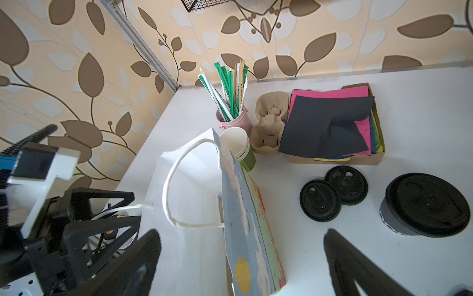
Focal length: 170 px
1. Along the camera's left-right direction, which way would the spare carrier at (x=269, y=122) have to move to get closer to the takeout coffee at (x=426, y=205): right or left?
right
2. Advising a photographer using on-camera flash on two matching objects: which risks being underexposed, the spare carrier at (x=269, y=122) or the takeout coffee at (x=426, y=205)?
the spare carrier
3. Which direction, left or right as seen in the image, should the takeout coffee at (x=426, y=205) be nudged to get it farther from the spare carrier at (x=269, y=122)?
right
